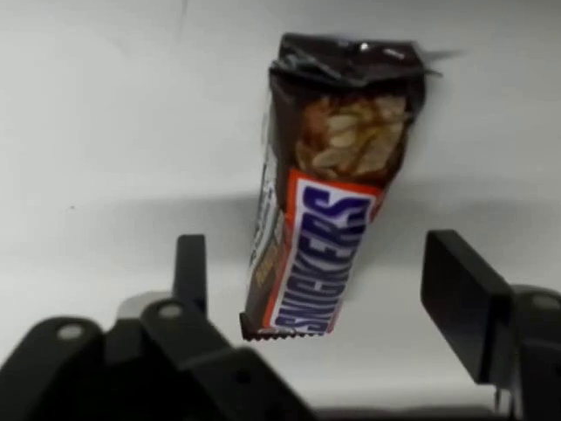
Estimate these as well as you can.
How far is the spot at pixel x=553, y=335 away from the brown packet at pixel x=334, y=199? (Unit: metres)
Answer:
0.061 meters
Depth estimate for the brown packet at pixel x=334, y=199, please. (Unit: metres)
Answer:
0.164 meters
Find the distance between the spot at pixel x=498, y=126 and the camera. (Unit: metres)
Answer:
0.176 meters
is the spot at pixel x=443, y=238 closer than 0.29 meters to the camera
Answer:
yep
